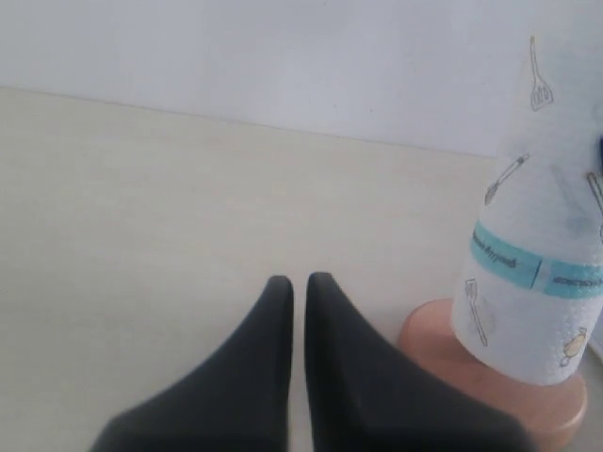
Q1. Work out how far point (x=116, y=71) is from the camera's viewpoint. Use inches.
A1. 24.8

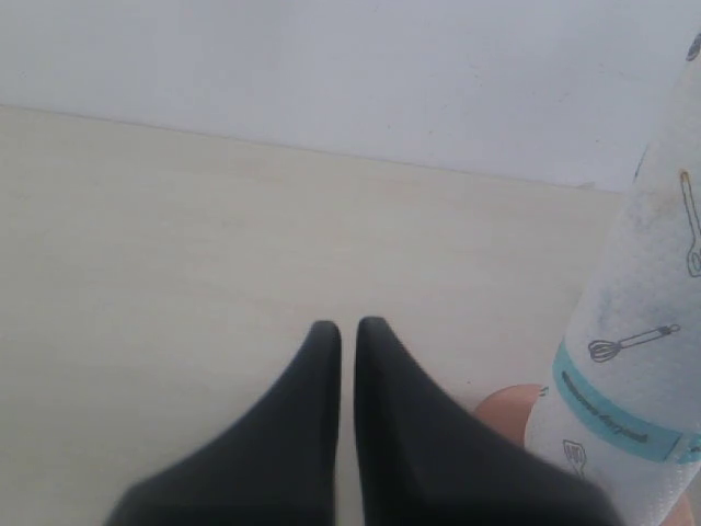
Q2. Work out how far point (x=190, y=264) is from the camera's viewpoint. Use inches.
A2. 17.4

